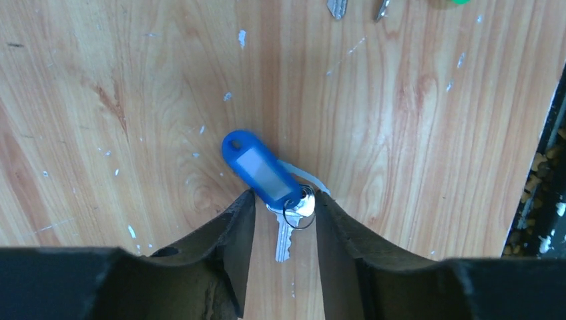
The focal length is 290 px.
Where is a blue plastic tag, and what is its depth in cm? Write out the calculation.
Location: (250, 159)
Opposite edges: (227, 135), (293, 205)
Span in pixels = sqrt((293 - 227)^2 + (205 - 135)^2) = 96 px
True span: about 4.5 cm
Depth = focal length * true span / span in pixels = 290 * 4.5 / 96 = 13.6 cm
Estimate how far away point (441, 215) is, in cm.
15.3
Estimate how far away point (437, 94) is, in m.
0.13
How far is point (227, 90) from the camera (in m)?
0.13
